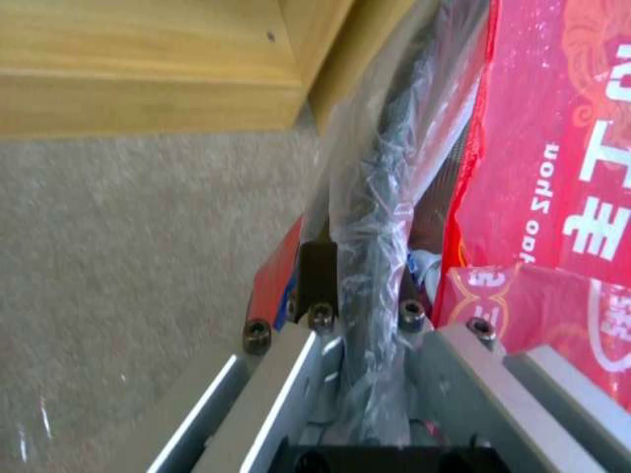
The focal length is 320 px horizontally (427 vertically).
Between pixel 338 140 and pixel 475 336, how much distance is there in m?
0.075

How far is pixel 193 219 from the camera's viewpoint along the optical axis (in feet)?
1.455

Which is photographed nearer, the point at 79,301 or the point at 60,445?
the point at 60,445

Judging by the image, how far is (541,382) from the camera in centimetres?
7.2

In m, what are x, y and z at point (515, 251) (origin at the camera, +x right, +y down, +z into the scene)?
(0.072, 0.004, 0.114)

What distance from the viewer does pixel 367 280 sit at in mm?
100

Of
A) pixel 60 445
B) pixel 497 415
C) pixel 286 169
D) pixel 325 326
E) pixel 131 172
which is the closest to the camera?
pixel 497 415

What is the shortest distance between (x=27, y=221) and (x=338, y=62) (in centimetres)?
45.1

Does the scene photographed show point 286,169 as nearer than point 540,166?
No

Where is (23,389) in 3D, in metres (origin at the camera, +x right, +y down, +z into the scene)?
(-0.290, 0.115, 0.317)

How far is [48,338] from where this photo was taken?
33.7cm

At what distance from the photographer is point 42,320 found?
1.109 ft

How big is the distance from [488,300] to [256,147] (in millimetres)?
456

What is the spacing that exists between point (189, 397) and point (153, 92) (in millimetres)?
399

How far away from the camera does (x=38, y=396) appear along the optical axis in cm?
32.0

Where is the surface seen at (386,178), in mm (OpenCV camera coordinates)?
(25, -15, 111)

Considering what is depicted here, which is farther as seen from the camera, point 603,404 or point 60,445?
point 60,445

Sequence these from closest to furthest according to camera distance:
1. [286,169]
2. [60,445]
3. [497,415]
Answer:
[497,415] < [60,445] < [286,169]

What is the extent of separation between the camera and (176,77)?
1.287 ft

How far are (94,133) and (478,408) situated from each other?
0.483m

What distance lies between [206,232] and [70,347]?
18.0 cm

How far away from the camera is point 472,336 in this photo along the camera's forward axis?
0.082 m

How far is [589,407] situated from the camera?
6.5 centimetres
